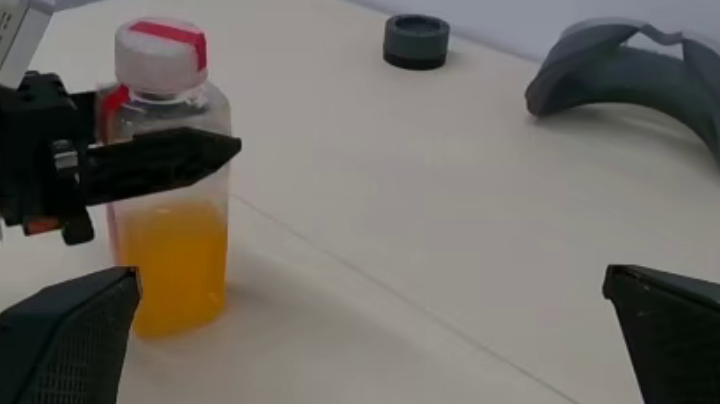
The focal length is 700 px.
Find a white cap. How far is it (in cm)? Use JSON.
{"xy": [161, 53], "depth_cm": 30.1}
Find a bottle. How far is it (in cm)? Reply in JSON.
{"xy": [168, 235], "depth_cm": 34.9}
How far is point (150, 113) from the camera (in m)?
0.312
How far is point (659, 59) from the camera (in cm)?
53.8
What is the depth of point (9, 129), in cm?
27.3
